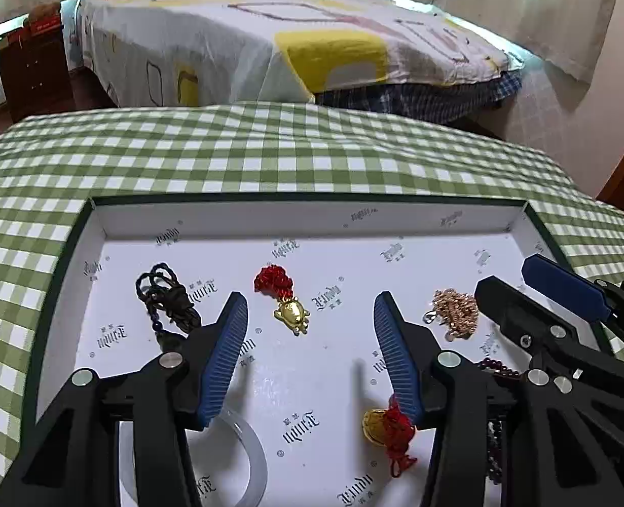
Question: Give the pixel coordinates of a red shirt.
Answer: This photo doesn't show any red shirt.

Question: Find a white-lined tray and give the pixel.
Answer: 312,200

Question: Give a pixel on a bed, and its distance along the optical axis in centimetres.
Answer: 312,38, 34.2 centimeters

